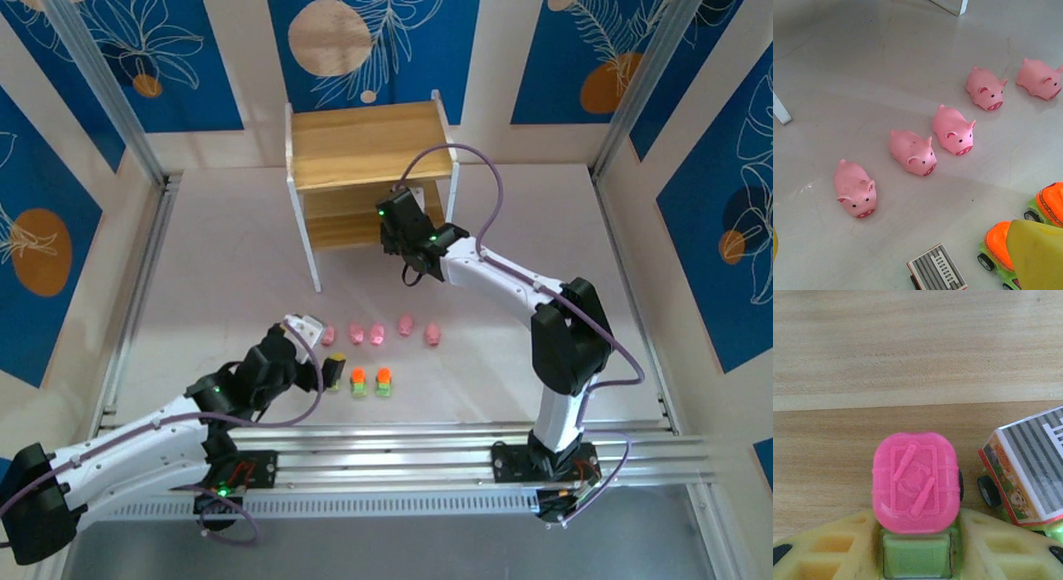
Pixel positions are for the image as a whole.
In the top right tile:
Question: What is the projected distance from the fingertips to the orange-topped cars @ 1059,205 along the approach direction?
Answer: 2.5 inches.

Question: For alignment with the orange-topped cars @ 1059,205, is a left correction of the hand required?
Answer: No.

